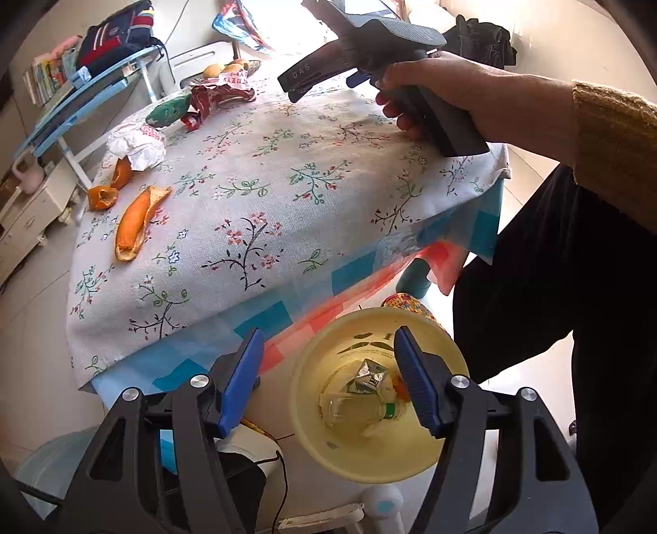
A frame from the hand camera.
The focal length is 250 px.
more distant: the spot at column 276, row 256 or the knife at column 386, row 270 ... knife not found
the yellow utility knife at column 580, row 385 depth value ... not in frame
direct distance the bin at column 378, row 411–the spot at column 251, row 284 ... 38.7 cm
